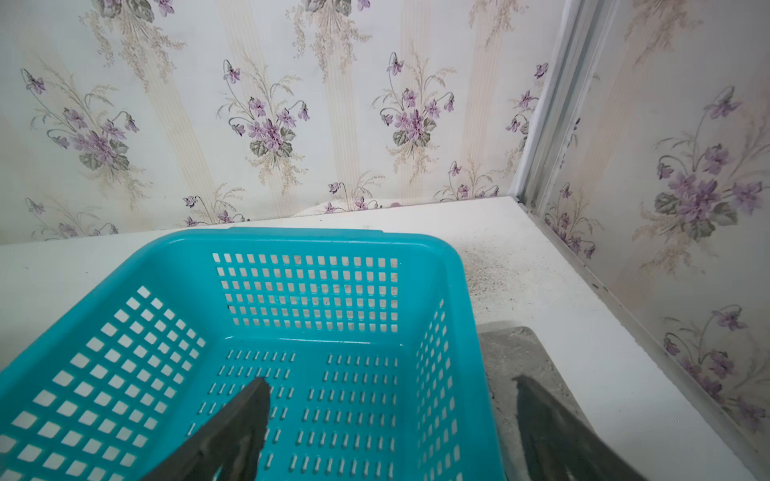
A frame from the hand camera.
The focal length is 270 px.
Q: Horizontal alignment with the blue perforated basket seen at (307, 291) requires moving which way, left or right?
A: left
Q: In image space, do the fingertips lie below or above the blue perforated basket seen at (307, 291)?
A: below
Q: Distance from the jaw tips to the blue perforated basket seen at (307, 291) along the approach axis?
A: around 14.1cm
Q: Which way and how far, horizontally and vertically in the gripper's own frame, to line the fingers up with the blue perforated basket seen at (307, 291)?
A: left 7.6cm and down 6.5cm
